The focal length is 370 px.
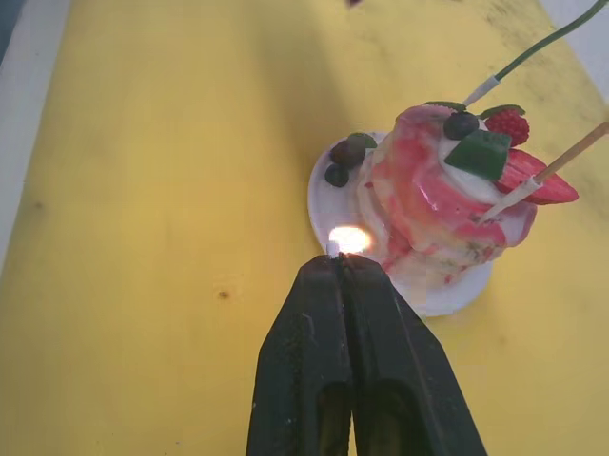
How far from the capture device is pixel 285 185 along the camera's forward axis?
226 mm

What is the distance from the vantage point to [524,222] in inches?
6.49

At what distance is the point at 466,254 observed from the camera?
17.2 cm

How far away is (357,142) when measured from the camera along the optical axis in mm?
226

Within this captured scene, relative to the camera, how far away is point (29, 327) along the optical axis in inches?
6.15

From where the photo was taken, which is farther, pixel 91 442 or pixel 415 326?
pixel 91 442

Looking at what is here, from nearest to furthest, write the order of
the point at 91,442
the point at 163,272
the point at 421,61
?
the point at 91,442 → the point at 163,272 → the point at 421,61

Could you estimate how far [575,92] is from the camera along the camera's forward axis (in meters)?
0.401

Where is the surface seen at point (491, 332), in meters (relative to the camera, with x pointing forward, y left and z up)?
(0.225, -0.114, -0.065)

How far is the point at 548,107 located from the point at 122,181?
39.1 cm

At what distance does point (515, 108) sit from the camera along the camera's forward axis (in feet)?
0.565

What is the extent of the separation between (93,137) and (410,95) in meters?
0.234

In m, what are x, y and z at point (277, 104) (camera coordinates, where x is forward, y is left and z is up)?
(0.255, 0.017, 0.082)

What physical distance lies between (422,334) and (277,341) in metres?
0.026

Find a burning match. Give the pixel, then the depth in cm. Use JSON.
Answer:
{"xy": [336, 248], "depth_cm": 10.5}

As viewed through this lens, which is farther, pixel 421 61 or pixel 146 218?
pixel 421 61

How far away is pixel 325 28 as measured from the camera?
0.317m

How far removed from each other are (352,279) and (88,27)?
26.3cm
